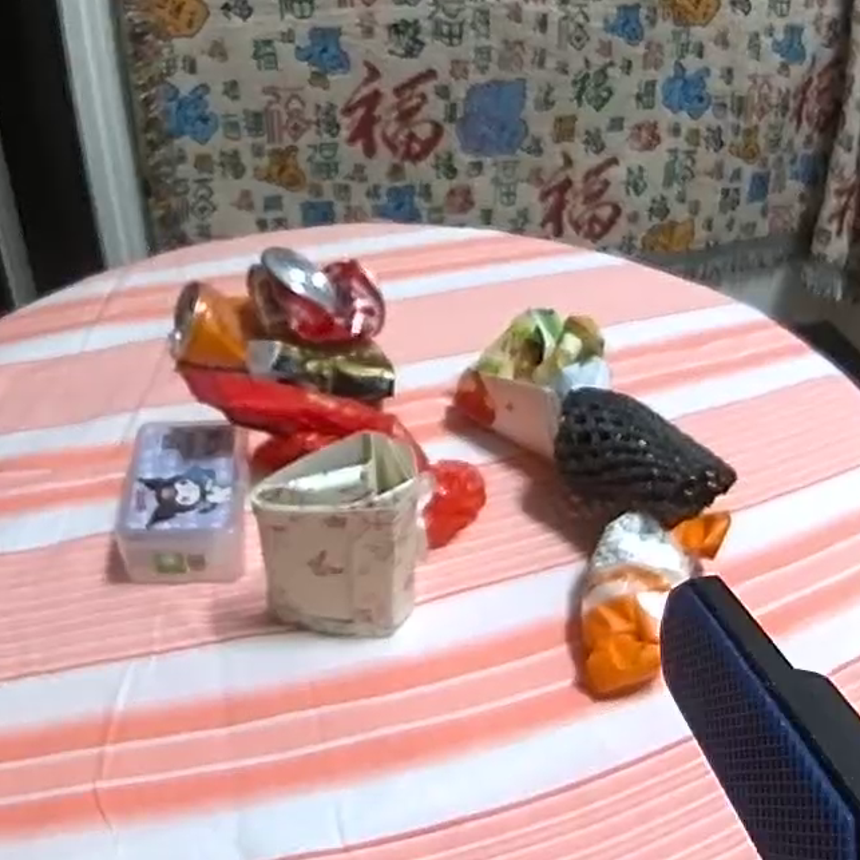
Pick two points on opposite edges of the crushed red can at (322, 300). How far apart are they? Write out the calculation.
Actual span: about 8.9 cm
Opposite edges: (248, 287), (384, 312)
Span in pixels = sqrt((384 - 248)^2 + (312 - 287)^2) = 138 px
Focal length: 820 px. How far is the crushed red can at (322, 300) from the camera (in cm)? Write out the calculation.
Distance = focal length * actual span / span in pixels = 820 * 8.9 / 138 = 52.9 cm
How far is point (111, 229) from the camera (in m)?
0.966
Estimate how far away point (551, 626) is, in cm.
35.1
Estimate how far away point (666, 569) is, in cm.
33.5
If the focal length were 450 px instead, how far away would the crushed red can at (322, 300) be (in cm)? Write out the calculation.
Distance = focal length * actual span / span in pixels = 450 * 8.9 / 138 = 29.0 cm
